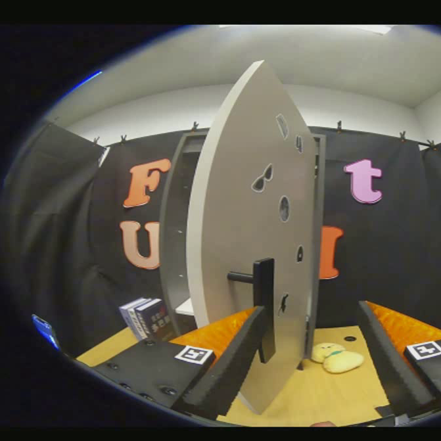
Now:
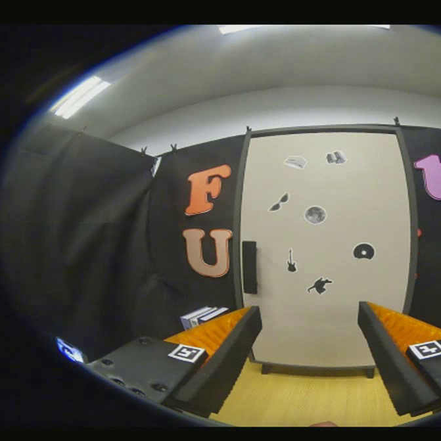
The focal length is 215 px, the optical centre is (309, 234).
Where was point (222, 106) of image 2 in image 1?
[176, 98]
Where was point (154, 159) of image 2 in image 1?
[103, 149]
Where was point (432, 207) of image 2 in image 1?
[353, 209]
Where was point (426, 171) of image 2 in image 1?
[355, 175]
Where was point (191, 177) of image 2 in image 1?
[133, 169]
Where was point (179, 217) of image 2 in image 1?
[118, 208]
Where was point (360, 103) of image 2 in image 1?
[307, 105]
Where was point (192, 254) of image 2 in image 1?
[128, 246]
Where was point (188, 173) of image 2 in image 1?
[131, 165]
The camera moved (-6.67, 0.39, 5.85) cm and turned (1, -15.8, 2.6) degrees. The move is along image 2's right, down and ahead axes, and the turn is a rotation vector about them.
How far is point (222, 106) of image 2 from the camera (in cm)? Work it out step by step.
In image 1: (176, 98)
Lens distortion: too large to triangulate
Depth ~ 134.2 cm
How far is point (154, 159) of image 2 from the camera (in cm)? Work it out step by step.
In image 1: (103, 149)
Lens distortion: too large to triangulate
Depth ~ 99.8 cm
